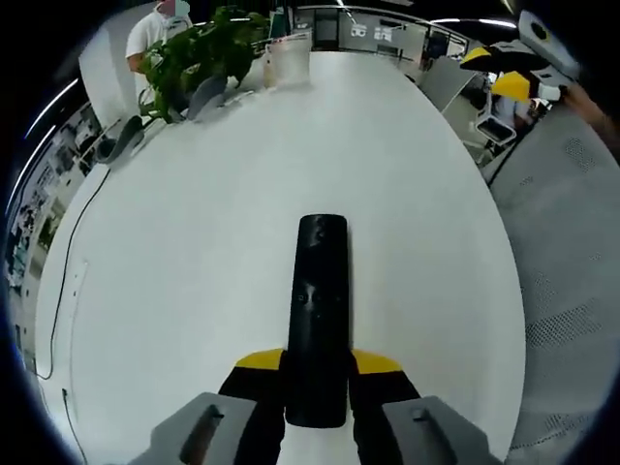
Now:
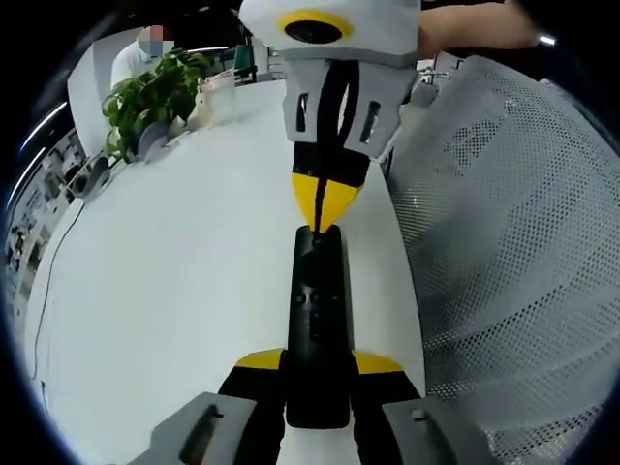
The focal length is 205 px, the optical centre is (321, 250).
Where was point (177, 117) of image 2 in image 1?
[231, 77]
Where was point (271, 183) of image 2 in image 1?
[398, 167]
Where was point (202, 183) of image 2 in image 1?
[308, 151]
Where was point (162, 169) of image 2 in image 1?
[227, 129]
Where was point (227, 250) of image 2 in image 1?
[384, 238]
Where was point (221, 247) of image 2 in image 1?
[375, 234]
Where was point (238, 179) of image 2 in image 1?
[357, 155]
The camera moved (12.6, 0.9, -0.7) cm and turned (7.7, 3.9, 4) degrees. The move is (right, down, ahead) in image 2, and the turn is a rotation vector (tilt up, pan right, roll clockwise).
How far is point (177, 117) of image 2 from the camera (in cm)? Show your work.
Same point in image 1: (231, 77)
Lens distortion: too large to triangulate
Depth ≈ 36.9 cm
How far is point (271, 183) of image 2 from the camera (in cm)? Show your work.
Same point in image 1: (398, 167)
Lens distortion: too large to triangulate
Depth ≈ 23.1 cm
